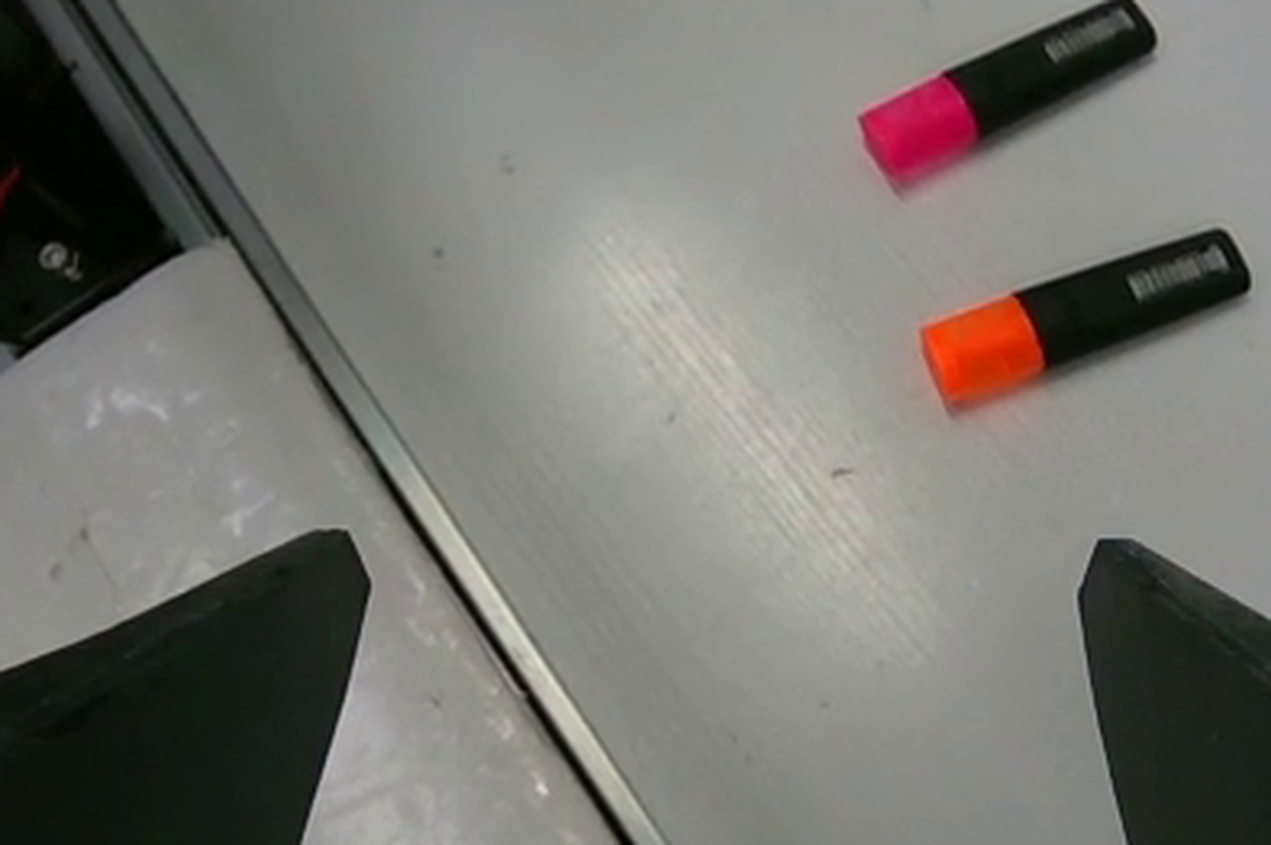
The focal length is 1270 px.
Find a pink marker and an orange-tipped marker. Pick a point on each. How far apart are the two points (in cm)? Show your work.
Pink marker: pixel (933, 124), depth ~ 42.2 cm
Orange-tipped marker: pixel (988, 349), depth ~ 39.4 cm
Offset across the image ~ 7.8 cm
Depth offset = 42.2 - 39.4 = 2.8 cm
Distance = sqrt(offset across the image**2 + depth offset**2) = sqrt(7.8**2 + 2.8**2) = 8.3 cm
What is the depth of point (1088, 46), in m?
0.428
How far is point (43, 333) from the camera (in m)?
0.436
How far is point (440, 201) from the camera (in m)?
0.446
